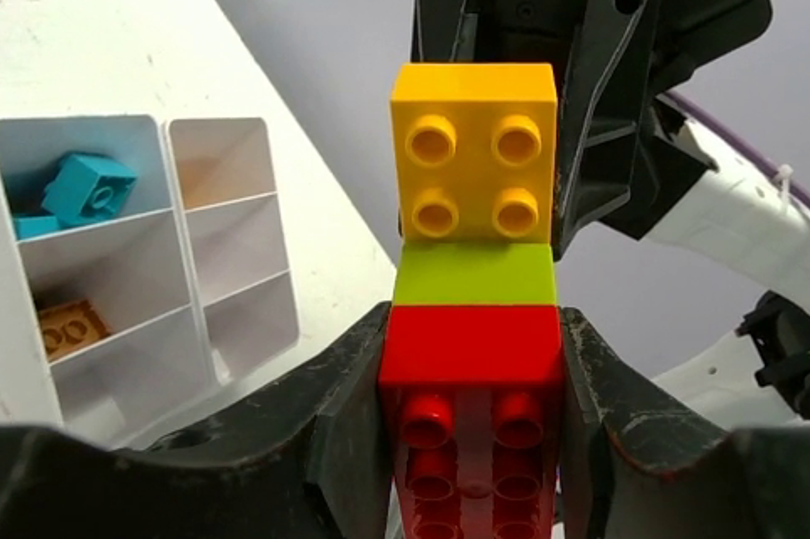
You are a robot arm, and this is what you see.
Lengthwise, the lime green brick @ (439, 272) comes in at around 31 millimeters.
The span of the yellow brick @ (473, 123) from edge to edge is 31 millimeters.
